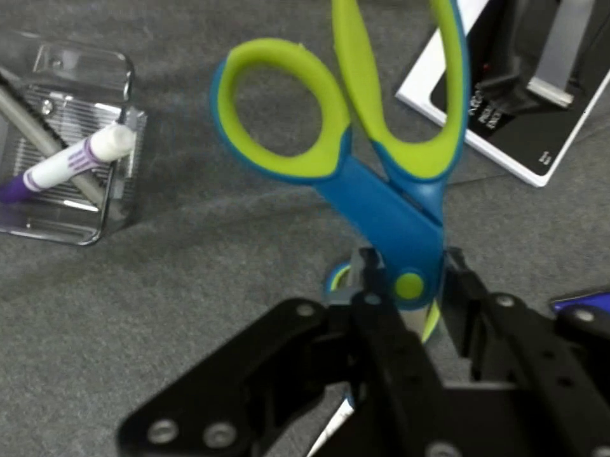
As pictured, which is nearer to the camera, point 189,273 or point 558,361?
point 558,361

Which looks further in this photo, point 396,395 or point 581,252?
point 581,252

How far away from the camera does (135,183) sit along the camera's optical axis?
323mm

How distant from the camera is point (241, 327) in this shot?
1.079 ft

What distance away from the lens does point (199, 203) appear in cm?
32.4

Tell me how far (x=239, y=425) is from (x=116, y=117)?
0.281 metres

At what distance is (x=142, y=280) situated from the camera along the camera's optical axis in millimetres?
326

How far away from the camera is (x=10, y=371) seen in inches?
12.64

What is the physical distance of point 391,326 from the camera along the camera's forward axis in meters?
0.106

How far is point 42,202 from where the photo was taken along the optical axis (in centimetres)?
30.7

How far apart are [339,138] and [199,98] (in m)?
0.200

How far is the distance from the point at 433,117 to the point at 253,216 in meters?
0.143

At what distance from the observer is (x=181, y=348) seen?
0.327 m

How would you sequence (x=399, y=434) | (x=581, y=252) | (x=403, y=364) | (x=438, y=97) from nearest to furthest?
(x=399, y=434) → (x=403, y=364) → (x=438, y=97) → (x=581, y=252)

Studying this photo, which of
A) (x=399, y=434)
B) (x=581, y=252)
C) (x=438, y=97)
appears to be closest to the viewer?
(x=399, y=434)

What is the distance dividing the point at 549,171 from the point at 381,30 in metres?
0.155

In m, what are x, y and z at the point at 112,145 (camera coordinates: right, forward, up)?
(-0.089, 0.223, 0.039)

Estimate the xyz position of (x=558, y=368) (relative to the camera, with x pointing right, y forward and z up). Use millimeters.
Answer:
(50, 90, -28)

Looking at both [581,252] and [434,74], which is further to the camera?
[581,252]

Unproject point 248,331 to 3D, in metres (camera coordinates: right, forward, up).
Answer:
(-0.013, 0.111, -0.024)

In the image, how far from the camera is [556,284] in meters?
0.337

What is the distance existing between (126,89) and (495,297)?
282 mm

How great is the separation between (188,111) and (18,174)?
0.114 m
